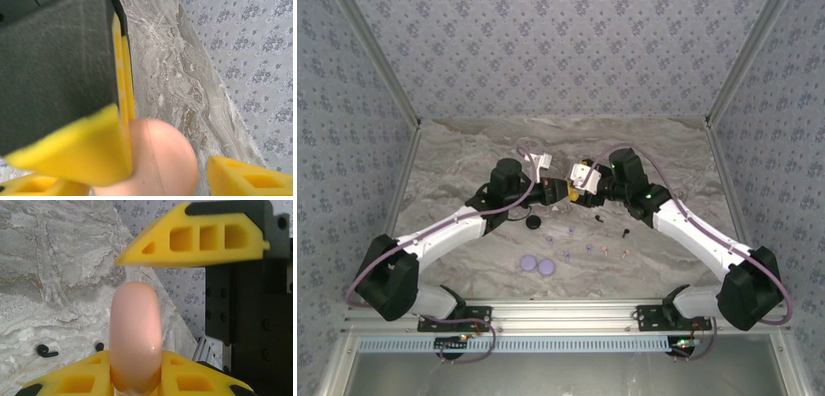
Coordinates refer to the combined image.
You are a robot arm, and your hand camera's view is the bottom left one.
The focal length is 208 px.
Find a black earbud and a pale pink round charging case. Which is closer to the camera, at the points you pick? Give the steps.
Black earbud: pixel (45, 350), depth ≈ 28.7 cm
Pale pink round charging case: pixel (134, 332), depth ≈ 7.3 cm
Comparison: 7.3 < 28.7
Answer: pale pink round charging case
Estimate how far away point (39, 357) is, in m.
0.281
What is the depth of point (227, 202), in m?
0.088
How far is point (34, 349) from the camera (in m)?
0.281
